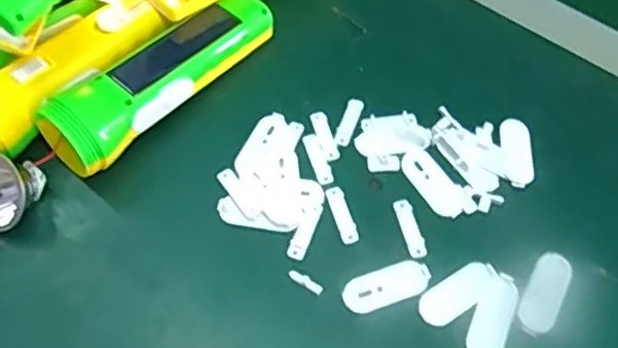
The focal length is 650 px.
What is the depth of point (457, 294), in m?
0.36
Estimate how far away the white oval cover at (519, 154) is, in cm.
41.9
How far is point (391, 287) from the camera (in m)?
0.36
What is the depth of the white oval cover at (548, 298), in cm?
36.4
